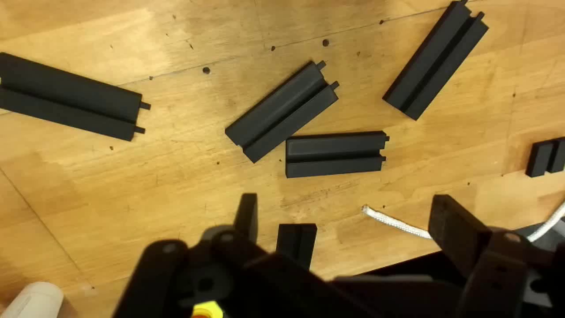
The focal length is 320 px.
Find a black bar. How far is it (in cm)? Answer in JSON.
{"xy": [32, 78], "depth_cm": 37.5}
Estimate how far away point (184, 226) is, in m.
0.52
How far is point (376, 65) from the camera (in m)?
0.45
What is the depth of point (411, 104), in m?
0.47
